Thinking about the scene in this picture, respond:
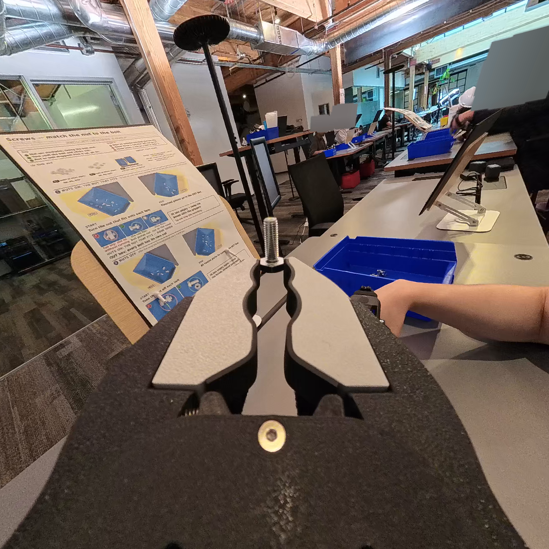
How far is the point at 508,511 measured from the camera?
10.03 inches

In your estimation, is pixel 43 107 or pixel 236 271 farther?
pixel 43 107

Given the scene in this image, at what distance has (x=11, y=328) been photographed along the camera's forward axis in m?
2.69

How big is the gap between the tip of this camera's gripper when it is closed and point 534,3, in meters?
7.70

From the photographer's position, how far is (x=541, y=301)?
371 millimetres

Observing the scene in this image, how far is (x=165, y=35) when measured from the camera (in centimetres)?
270.4

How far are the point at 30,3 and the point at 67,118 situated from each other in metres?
1.21

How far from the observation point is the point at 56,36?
93.49 inches

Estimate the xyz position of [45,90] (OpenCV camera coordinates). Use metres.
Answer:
(-2.822, -2.266, 2.836)

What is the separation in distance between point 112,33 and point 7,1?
731 mm

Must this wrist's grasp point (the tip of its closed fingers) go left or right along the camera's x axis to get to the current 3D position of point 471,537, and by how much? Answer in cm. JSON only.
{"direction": "right", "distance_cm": 3.3}

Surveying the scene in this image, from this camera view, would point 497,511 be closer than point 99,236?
Yes

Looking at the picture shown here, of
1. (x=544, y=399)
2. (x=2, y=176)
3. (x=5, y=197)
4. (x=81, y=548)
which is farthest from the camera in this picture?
(x=5, y=197)

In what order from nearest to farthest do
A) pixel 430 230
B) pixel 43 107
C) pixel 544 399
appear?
pixel 544 399 < pixel 430 230 < pixel 43 107

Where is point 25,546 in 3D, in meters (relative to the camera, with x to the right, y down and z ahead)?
(-0.041, 0.045, 0.038)

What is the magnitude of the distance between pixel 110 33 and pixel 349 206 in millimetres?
3416

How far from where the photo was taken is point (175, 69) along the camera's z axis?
435.8cm

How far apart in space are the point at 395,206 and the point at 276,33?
188.49 inches

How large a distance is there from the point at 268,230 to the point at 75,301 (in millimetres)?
3820

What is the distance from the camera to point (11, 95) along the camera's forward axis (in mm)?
2651

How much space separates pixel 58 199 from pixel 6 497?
0.50 m

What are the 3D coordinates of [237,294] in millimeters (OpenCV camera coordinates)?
(-16, 8, 97)

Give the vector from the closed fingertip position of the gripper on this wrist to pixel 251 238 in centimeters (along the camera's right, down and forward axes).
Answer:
(-34.2, -52.7, 328.9)

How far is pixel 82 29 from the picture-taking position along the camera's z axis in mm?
2508

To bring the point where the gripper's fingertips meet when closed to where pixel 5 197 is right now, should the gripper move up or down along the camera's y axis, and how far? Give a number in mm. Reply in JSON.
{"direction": "up", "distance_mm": 1444}

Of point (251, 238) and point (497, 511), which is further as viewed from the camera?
point (251, 238)

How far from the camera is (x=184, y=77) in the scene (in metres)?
4.51
